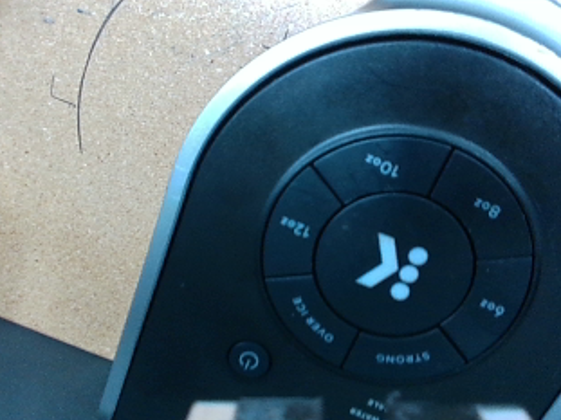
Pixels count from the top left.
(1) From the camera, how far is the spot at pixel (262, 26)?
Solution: 42.1 cm
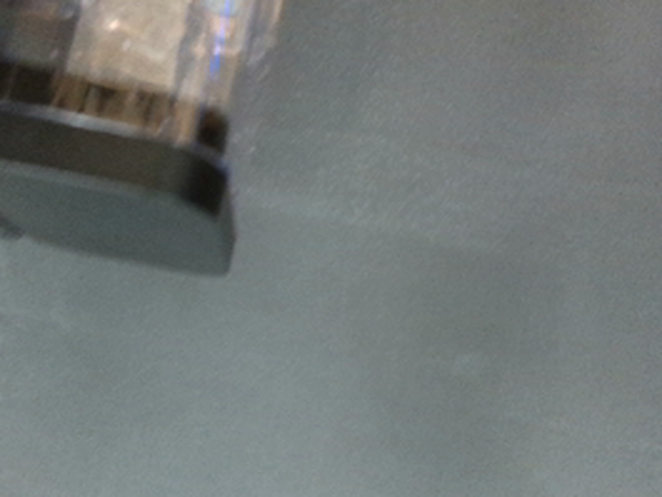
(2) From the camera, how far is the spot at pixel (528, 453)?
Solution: 39.2 cm
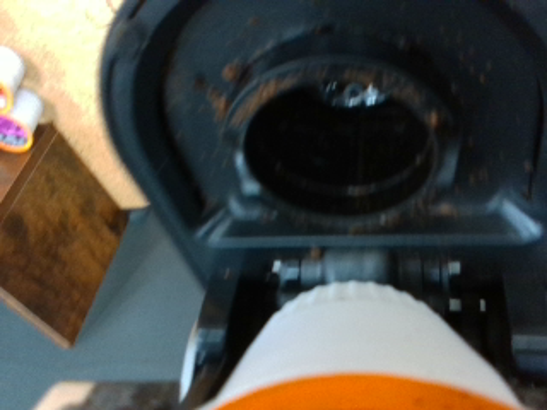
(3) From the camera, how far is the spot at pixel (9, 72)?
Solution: 46.7 cm
